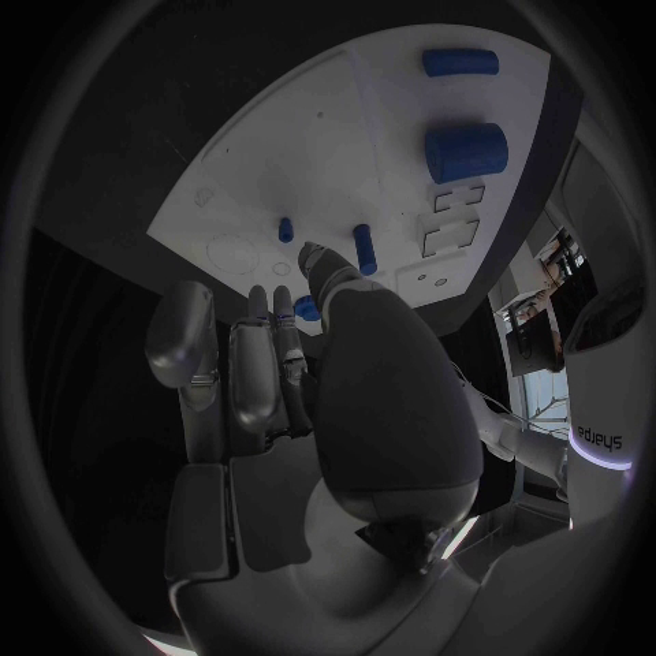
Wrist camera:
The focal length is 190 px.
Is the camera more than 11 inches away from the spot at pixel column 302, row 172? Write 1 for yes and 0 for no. 0
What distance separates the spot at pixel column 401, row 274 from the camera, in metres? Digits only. 0.25
